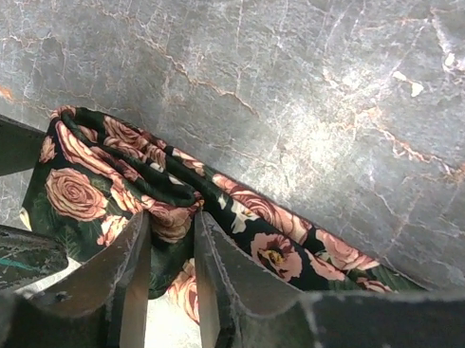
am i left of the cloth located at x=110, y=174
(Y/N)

N

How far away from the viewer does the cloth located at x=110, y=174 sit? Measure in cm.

~14.4 centimetres

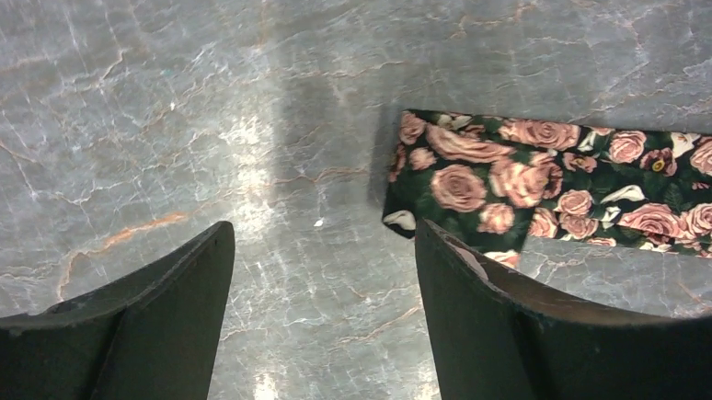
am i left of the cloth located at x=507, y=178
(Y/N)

Y

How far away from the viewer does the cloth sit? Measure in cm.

~16.8 centimetres

